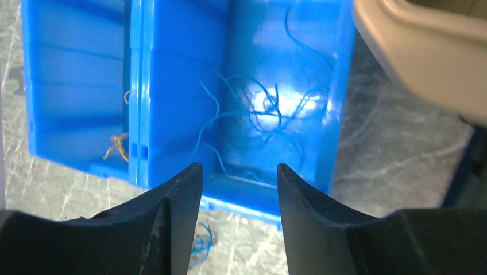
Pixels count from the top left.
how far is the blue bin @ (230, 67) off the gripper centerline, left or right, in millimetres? left by 15 millimetres
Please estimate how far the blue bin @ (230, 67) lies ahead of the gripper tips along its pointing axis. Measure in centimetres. 16.1 centimetres
